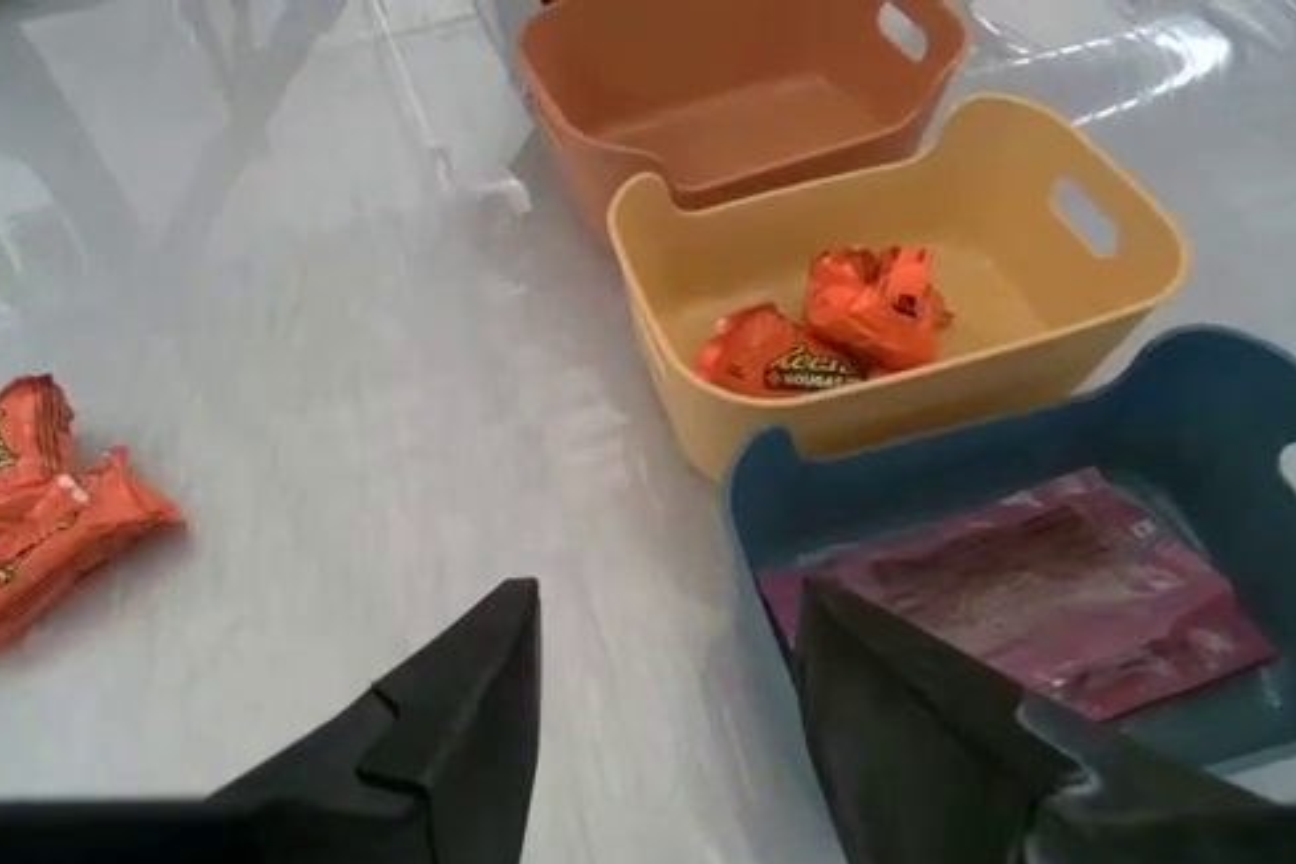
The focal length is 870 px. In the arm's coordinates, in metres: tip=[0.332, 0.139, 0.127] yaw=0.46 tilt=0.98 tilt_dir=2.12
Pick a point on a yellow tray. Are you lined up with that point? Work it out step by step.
Yellow tray: at (1048, 300)
Going straight down, the gripper lands at: (704, 849)
Gap right in the picture ≈ 0.126 m
Gap up in the picture ≈ 0.169 m
Picture right, in the arm's axes = (cos(yaw), sin(yaw)) = (cos(0.46), sin(0.46)) = (0.896, 0.444)
Picture up, in the arm's axes = (-sin(yaw), cos(yaw)) = (-0.444, 0.896)
Move = gap right × picture right + gap up × picture up = 0.126 × (0.896, 0.444) + 0.169 × (-0.444, 0.896) = (0.038, 0.207) m
New position = tip + move = (0.332, 0.139) + (0.038, 0.207) = (0.370, 0.346) m
Length of the move = √(0.038² + 0.207²) = 0.210 m
Lined up (within 0.02 m)? 0.210 ≥ 0.02, so no
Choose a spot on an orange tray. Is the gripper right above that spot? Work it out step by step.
Orange tray: at (743, 96)
Going straight down, the gripper lands at: (704, 849)
Gap right in the picture ≈ 0.036 m
Gap up in the picture ≈ 0.311 m
Picture right, in the arm's axes = (cos(yaw), sin(yaw)) = (cos(0.46), sin(0.46)) = (0.896, 0.444)
Picture up, in the arm's axes = (-sin(yaw), cos(yaw)) = (-0.444, 0.896)
Move = gap right × picture right + gap up × picture up = 0.036 × (0.896, 0.444) + 0.311 × (-0.444, 0.896) = (-0.106, 0.295) m
New position = tip + move = (0.332, 0.139) + (-0.106, 0.295) = (0.226, 0.434) m
Length of the move = √((-0.106)² + 0.295²) = 0.313 m
Lined up (within 0.02 m)? 0.313 ≥ 0.02, so no
